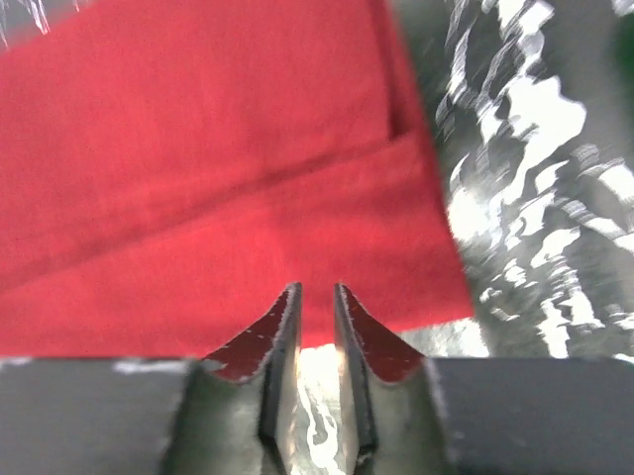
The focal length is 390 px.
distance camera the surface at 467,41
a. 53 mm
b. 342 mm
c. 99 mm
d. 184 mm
d.
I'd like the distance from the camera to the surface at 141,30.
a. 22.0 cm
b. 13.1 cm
a.
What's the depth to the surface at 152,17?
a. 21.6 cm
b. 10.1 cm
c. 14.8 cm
a.
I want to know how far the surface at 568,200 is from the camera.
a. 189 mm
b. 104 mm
a.
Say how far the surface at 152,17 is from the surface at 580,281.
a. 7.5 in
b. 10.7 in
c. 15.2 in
b.
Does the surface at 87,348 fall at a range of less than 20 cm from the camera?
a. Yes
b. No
b.
